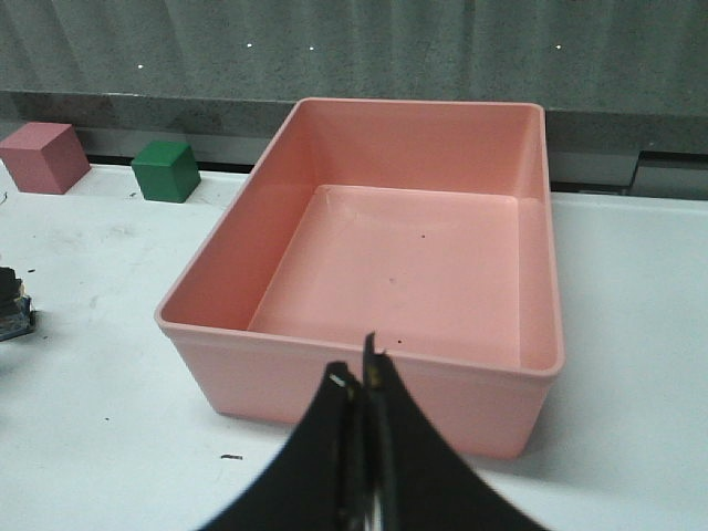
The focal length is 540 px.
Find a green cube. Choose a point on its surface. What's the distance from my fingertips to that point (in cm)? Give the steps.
Where the fingertips would meet: pixel (364, 402), depth ≈ 11.7 cm
Green cube: pixel (166, 170), depth ≈ 58.7 cm
Ahead = object depth − fingertip depth = 58.7 − 11.7 = 47.0 cm
Right of the fingertips ≈ -20.1 cm
Down from the fingertips ≈ -12.0 cm
Distance = √(ahead² + right² + down²) = √(47.0² + (-20.1)² + (-12.0)²) = 52.5 cm
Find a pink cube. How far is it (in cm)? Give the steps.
Pixel: (42, 155)
Edges: (26, 124), (64, 191)
Apparent size = √((64 − 26)² + (191 − 124)²) = 77 px
True size ≈ 9.2 cm
Depth = focal length × true size ÷ apparent size = 540 × 9.2 ÷ 77 = 64.5 cm
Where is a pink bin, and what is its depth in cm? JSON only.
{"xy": [392, 218], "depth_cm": 56.0}
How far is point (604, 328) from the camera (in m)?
0.43
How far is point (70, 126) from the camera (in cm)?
64.7
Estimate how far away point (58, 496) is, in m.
0.36
